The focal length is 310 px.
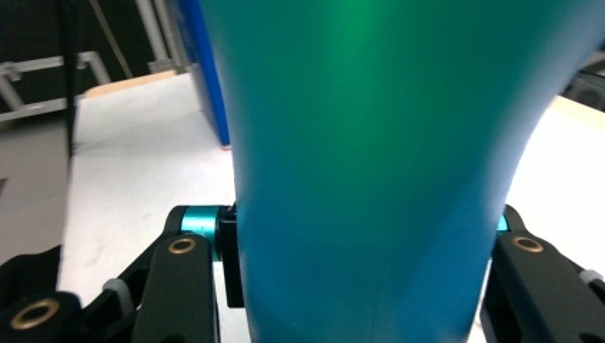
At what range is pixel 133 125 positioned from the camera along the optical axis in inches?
14.58

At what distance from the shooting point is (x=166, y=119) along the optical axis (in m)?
0.377

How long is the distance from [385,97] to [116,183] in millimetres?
308

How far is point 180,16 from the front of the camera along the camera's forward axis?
261mm

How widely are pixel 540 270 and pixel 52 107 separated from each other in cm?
250.7

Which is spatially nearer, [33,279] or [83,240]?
[83,240]

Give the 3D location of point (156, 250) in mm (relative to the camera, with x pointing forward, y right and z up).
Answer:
(70, -33, -18)

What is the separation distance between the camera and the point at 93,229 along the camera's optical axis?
9.69 inches

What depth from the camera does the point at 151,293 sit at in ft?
0.188

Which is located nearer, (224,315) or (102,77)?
(224,315)

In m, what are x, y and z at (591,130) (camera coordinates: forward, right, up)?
(0.327, 0.307, 0.043)

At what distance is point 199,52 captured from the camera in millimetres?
263

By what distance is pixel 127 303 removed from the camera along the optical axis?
0.069 m

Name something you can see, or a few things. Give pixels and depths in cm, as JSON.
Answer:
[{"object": "bottle", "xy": [370, 143], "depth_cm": 4.8}]

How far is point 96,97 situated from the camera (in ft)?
1.421

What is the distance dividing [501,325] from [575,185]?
0.885 feet

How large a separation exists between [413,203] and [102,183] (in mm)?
315

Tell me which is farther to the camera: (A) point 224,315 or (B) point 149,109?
(B) point 149,109
